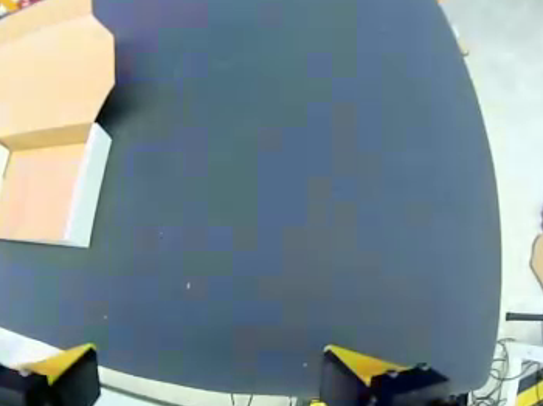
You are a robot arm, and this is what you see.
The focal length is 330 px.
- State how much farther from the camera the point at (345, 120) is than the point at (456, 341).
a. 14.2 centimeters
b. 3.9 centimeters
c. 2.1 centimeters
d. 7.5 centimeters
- d
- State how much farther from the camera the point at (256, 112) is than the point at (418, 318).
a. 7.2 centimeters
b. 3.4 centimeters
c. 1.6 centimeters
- a
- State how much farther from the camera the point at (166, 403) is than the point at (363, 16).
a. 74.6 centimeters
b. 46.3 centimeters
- b
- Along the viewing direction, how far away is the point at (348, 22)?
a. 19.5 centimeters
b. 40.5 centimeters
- b
